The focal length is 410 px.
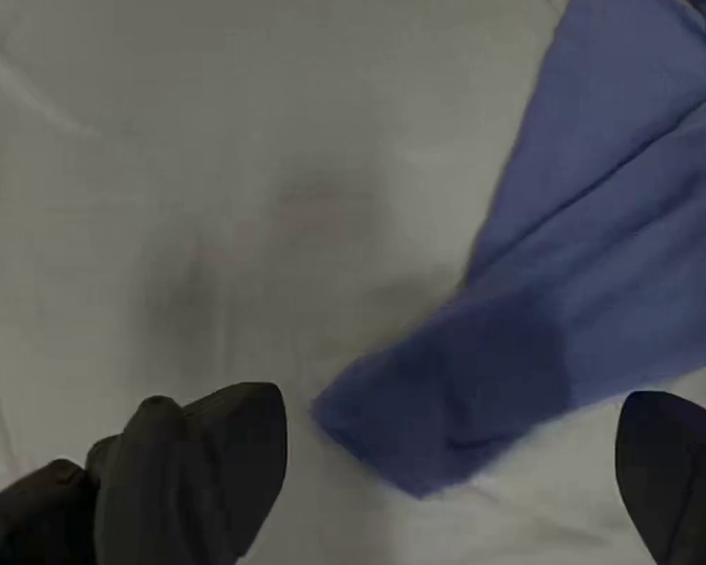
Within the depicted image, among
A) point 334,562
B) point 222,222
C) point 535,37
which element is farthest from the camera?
point 535,37

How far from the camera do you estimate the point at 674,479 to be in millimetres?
61

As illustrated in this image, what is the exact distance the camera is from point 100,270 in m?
0.151

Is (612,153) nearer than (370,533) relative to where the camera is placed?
No

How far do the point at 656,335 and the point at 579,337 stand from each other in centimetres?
4.1

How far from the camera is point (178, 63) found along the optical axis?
184 millimetres

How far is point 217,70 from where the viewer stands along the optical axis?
0.182 m

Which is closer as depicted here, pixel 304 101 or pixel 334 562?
pixel 334 562

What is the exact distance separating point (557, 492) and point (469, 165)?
14.1 centimetres

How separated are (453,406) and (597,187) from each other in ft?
0.401

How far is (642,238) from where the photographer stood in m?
0.153

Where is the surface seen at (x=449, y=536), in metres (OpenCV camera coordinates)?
(0.028, 0.091, 0.125)

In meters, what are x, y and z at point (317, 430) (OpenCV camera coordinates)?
(-0.014, 0.051, 0.137)

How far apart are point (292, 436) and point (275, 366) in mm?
25

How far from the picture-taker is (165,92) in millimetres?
178

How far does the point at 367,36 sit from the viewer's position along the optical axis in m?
0.192

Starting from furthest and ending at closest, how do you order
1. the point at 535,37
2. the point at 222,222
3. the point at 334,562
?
1. the point at 535,37
2. the point at 222,222
3. the point at 334,562

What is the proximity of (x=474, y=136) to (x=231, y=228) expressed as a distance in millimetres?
115

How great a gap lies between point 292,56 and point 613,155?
17.7 cm

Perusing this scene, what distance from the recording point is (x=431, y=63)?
187 millimetres

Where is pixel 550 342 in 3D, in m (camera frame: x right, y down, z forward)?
(0.075, 0.025, 0.143)

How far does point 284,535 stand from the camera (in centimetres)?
12.6
